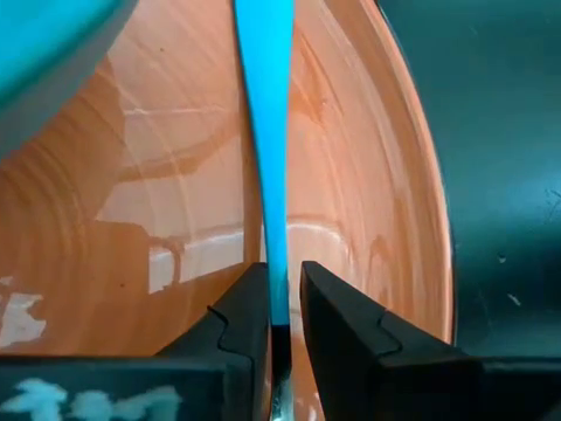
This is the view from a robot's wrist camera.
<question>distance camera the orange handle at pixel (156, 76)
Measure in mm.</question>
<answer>Not in frame</answer>
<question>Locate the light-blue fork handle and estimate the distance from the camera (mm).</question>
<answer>(262, 152), 107 millimetres</answer>
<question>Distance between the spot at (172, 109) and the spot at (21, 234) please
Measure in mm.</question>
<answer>Approx. 52 millimetres</answer>
